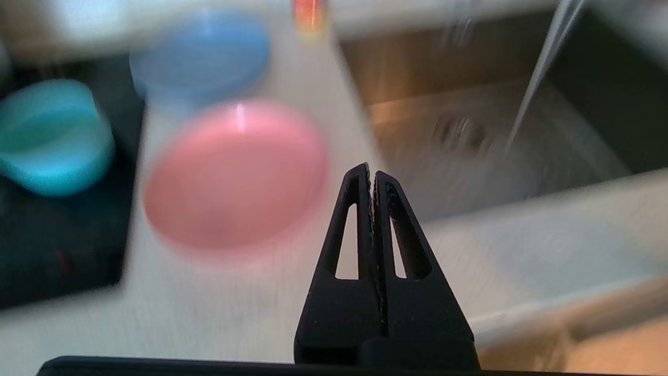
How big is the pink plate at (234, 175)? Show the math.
Physical span ≈ 20.7 cm
Opposite edges: (144, 206), (324, 145)
Span in pixels = √((324 − 144)² + (206 − 145)²) = 190 px
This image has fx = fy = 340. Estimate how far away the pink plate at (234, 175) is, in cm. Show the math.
Distance = focal length × physical span ÷ span in pixels = 340 × 20.7 ÷ 190 = 37.0 cm
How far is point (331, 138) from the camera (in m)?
0.429
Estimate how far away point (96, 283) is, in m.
0.324
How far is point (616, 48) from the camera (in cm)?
60.9
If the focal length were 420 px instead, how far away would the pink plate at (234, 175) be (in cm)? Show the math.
Distance = focal length × physical span ÷ span in pixels = 420 × 20.7 ÷ 190 = 45.8 cm
